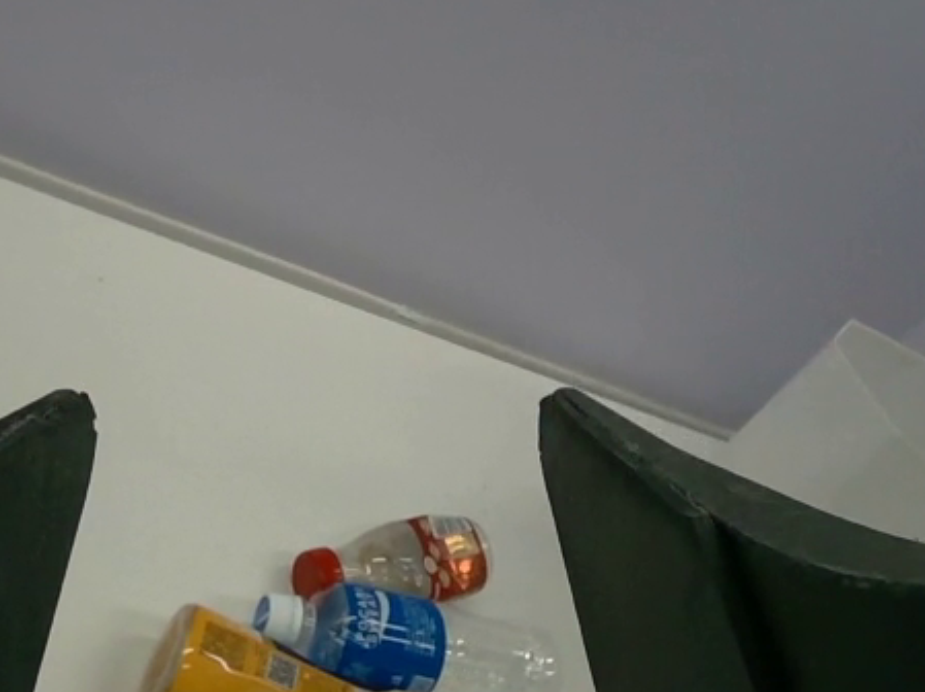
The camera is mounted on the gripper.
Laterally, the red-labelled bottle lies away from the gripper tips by 0.07m to the right.
